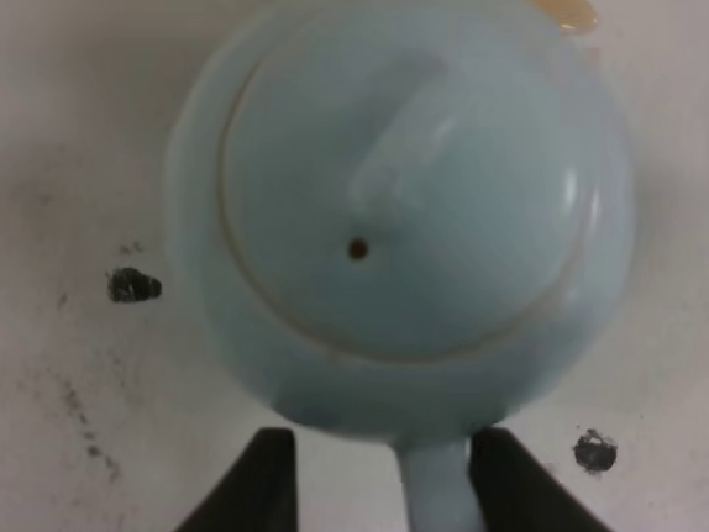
Estimate the distance between the camera and the point at 124,498. Use a full sentence.
Answer:
The point at 124,498 has a depth from the camera of 17.2 cm.
What is the depth value of the point at 4,36? Use a full sentence.
Answer:
The distance from the camera to the point at 4,36 comes out to 16.9 cm.
Distance of the point at 46,437 from the lens? Use a full sentence.
Answer:
Along the camera's viewing axis, the point at 46,437 is 17.1 cm out.
Checking: how far is the point at 663,72 from my camera right now? Use a full sentence.
Answer:
The estimated depth of the point at 663,72 from the camera is 17.3 cm.
